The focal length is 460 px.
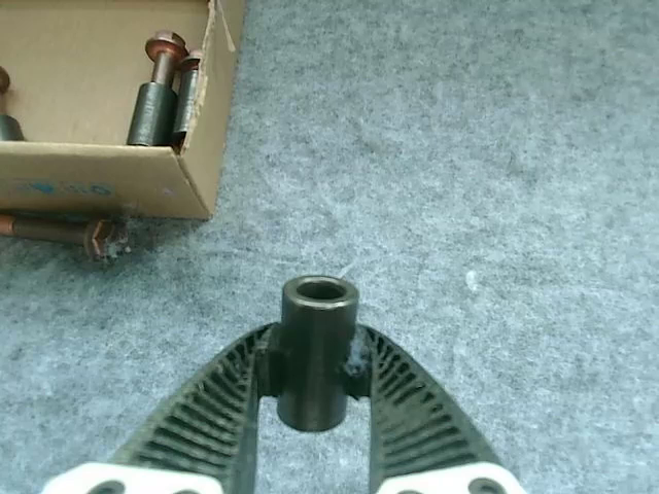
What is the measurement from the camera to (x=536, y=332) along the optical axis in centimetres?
19.3

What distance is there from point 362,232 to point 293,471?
10.1cm

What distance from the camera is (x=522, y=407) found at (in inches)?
7.17

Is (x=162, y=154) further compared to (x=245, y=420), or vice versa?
(x=162, y=154)

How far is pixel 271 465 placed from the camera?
17.4 cm

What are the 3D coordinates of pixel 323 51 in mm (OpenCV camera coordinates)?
(-10, -105, 250)

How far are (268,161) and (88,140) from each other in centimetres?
8.8

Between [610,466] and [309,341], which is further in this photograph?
[610,466]

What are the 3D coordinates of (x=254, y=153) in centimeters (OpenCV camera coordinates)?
(-4.2, -4.5, 22.6)

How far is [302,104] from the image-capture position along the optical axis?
0.777 ft

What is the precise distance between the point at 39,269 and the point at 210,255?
74mm

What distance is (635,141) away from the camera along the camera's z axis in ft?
0.751

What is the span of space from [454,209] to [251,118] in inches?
4.32

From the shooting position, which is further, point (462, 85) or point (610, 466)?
point (462, 85)

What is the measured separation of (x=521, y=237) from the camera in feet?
0.687

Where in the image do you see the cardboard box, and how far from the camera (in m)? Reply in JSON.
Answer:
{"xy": [104, 180], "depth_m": 0.180}

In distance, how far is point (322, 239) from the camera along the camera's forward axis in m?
0.208

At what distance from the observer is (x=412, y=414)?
9.1 cm
